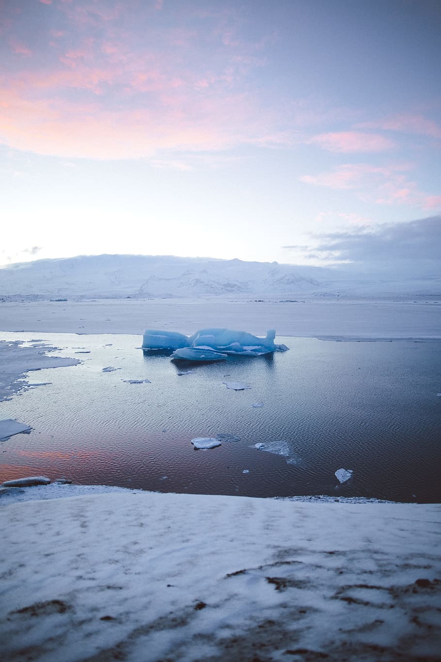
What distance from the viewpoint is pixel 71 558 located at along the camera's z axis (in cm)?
216

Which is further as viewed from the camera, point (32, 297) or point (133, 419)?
point (32, 297)

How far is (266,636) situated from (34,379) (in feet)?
25.4

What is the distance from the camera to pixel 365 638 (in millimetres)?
1310

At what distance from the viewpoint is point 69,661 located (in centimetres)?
138

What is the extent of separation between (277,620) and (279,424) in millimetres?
3858

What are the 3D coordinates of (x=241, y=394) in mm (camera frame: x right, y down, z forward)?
(418, 1279, 6914)

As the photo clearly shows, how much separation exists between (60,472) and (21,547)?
1.65m

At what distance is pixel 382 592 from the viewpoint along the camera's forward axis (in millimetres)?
1589

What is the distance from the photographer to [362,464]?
406cm

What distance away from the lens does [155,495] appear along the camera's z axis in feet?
10.8

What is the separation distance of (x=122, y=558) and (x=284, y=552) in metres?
1.01

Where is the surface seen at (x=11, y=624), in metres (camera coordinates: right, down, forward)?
(-0.97, 1.36, 1.58)

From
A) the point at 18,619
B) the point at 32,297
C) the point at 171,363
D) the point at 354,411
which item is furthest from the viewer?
the point at 32,297

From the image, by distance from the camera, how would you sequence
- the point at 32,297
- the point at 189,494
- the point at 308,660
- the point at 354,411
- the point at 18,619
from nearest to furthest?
1. the point at 308,660
2. the point at 18,619
3. the point at 189,494
4. the point at 354,411
5. the point at 32,297

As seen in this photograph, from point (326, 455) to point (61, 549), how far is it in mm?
3137

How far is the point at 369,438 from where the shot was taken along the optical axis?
188 inches

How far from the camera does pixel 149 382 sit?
7.66m

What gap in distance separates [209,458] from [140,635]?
278cm

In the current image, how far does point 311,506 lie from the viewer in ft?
9.87

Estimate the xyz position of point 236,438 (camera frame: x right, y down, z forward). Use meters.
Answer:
(0.22, 1.52, 4.80)

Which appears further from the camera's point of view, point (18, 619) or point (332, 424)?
point (332, 424)
